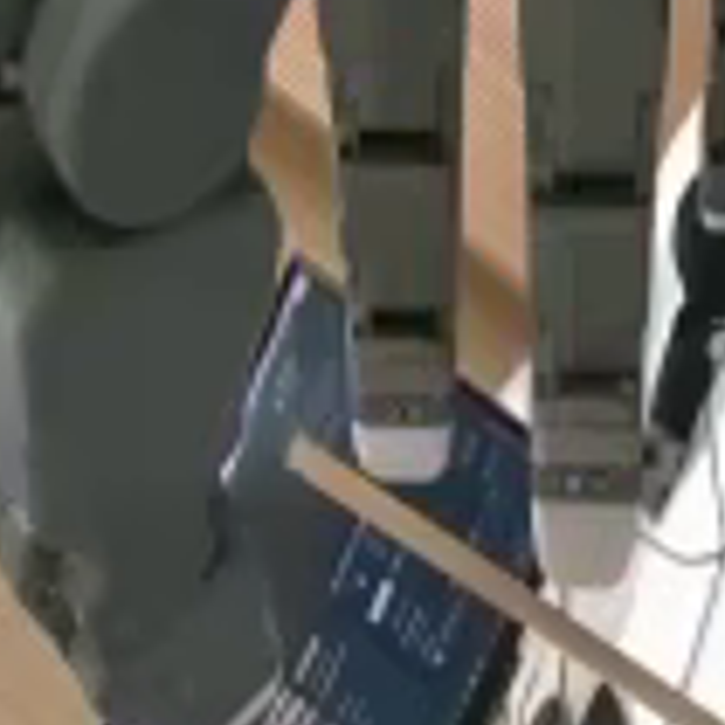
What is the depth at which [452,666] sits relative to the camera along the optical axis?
87.8 cm

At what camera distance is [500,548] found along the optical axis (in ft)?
2.86

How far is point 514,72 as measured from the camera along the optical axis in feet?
8.20

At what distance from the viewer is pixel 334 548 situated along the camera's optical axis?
915 mm

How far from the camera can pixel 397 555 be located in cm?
89.9

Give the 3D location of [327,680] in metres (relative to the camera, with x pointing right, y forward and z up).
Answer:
(-0.032, 0.910, -0.229)

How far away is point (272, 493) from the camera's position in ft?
3.06

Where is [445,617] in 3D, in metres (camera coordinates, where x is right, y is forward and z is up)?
(0.078, 0.882, -0.181)

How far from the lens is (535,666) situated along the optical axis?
1073 millimetres

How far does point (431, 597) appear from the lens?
88.7 centimetres

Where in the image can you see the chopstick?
(597, 659)
